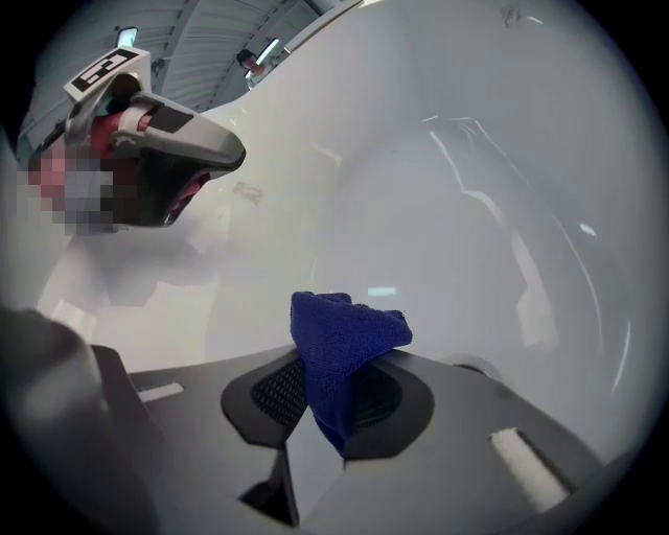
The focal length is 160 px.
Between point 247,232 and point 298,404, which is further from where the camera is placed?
point 247,232

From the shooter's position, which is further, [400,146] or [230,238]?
[400,146]

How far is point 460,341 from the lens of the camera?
12.1 centimetres

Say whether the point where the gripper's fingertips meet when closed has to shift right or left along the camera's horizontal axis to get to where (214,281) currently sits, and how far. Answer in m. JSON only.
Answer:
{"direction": "left", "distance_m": 0.151}

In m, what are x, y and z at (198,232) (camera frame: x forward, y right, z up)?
(0.187, -0.200, 0.049)

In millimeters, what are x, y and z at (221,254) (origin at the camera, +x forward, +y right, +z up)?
(201, -164, 17)

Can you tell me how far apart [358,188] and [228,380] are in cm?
44.4

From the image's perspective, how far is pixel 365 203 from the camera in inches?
13.46

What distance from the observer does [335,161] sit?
494mm

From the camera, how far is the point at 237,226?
238mm

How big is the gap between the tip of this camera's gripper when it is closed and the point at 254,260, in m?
0.183

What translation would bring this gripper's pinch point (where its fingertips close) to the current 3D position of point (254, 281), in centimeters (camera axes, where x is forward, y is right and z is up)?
(11.0, -11.0, 3.0)

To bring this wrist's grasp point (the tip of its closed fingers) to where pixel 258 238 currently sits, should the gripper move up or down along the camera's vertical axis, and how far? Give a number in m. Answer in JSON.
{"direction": "up", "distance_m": 0.100}

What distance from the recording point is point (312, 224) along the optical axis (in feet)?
1.164

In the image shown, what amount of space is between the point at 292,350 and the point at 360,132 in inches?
24.50

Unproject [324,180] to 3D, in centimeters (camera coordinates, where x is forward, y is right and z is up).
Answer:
(46.8, -3.1, 27.5)

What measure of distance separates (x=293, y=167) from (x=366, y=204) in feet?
0.788

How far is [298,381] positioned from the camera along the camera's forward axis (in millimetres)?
79

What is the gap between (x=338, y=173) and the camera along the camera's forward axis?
0.495 metres

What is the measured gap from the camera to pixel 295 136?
1.449 ft

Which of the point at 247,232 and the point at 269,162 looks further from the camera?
the point at 269,162

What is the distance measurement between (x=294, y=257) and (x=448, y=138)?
0.418m

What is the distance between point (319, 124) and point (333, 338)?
64.6cm

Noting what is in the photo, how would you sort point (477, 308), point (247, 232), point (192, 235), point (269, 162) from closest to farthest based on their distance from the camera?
point (477, 308) → point (192, 235) → point (247, 232) → point (269, 162)

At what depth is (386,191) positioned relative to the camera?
1.018ft

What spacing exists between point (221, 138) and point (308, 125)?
538mm

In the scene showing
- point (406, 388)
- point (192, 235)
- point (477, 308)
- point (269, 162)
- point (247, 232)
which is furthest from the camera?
point (269, 162)
